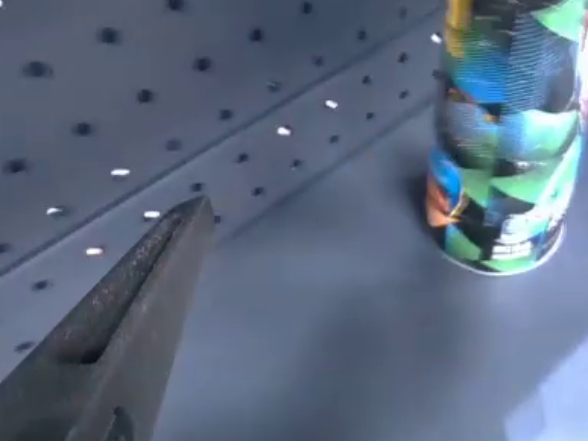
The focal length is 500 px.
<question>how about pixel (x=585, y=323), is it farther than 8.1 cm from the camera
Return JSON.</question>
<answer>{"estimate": true}</answer>
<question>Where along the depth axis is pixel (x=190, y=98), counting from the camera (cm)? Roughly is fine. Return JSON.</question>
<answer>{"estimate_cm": 20}</answer>
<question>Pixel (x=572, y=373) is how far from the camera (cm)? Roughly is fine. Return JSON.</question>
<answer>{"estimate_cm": 19}</answer>
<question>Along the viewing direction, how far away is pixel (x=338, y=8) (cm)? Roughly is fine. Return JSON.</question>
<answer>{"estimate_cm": 21}</answer>
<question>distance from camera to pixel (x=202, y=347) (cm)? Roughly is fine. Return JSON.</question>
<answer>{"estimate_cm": 23}</answer>
